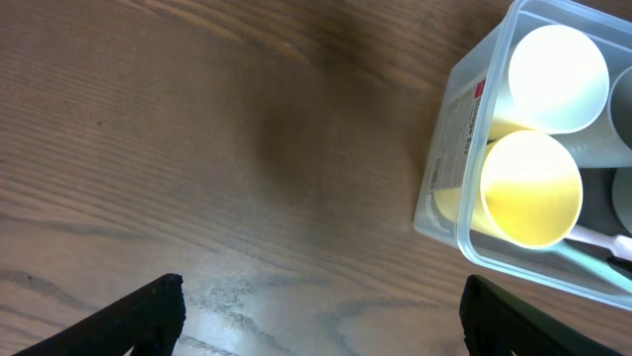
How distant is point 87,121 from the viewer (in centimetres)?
26.0

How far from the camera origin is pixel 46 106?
0.256 metres

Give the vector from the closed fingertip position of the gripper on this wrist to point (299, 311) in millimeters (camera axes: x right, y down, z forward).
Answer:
(-15, 79, 177)

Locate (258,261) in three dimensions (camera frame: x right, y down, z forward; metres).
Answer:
(-0.051, 0.070, 0.270)

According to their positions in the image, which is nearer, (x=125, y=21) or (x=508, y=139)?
(x=508, y=139)

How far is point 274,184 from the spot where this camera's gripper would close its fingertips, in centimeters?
18.7

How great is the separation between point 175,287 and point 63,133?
242 mm

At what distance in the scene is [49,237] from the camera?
0.250 meters

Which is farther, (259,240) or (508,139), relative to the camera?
(259,240)

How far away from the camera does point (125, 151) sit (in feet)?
0.860

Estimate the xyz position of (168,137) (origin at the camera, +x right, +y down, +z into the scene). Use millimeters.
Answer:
(-126, -34, 267)

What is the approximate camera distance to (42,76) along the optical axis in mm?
258

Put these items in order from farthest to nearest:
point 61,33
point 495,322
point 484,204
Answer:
point 61,33 > point 484,204 > point 495,322

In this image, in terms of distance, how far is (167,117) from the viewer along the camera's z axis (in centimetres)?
26.8

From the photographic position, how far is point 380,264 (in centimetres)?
28.4

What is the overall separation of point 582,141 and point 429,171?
0.118 meters

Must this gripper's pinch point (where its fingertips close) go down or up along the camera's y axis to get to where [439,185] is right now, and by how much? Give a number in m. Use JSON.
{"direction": "up", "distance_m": 0.028}

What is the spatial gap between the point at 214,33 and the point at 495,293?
0.287 m

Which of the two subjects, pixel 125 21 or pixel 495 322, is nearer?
pixel 495 322

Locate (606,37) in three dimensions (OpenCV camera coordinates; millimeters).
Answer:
(209, -102, 230)

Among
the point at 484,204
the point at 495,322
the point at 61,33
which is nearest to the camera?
the point at 495,322

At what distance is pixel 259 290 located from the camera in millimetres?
269

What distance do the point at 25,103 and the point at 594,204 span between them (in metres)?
0.519

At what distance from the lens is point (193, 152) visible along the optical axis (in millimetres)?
269

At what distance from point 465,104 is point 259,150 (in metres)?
0.168

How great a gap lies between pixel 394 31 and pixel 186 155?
22.0cm

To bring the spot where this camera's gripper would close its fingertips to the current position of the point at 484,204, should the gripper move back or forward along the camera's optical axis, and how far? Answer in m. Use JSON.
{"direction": "forward", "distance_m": 0.105}
